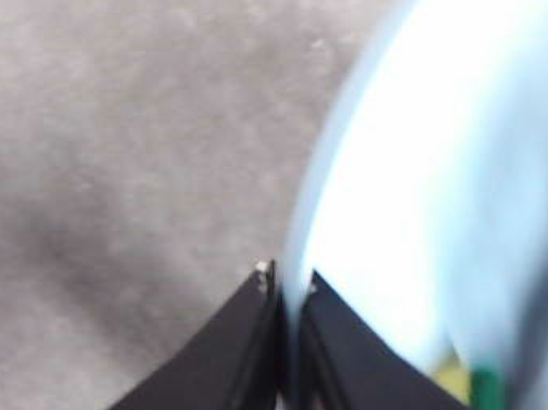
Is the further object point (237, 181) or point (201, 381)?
point (237, 181)

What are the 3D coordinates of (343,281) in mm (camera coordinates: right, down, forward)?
(14, 15, 146)

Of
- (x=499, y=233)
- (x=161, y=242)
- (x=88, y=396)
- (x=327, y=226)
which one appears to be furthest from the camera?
(x=161, y=242)

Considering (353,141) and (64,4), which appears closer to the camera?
(353,141)

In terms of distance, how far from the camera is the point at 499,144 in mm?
171

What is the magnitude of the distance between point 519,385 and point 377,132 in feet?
0.25

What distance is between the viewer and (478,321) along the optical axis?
0.571 feet

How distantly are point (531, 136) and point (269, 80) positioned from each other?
216mm

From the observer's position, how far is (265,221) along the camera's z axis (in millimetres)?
341

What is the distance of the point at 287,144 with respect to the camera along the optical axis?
36.4 centimetres

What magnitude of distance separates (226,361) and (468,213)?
9.2cm

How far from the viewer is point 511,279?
0.18 meters

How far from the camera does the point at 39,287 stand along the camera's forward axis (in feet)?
0.95

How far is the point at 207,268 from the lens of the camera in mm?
319

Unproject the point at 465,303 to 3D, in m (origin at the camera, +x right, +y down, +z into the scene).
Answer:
(0.045, 0.023, 0.172)

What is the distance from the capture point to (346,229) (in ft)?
0.48

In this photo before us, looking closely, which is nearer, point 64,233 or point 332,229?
point 332,229

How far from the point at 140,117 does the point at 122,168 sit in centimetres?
2.9

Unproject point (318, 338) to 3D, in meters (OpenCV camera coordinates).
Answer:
(0.006, 0.018, 0.103)

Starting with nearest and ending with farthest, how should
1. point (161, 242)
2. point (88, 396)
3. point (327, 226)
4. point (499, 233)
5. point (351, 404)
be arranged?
1. point (351, 404)
2. point (327, 226)
3. point (499, 233)
4. point (88, 396)
5. point (161, 242)

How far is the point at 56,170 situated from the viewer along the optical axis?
310mm

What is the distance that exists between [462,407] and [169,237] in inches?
9.55

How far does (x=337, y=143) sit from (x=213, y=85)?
22.9cm
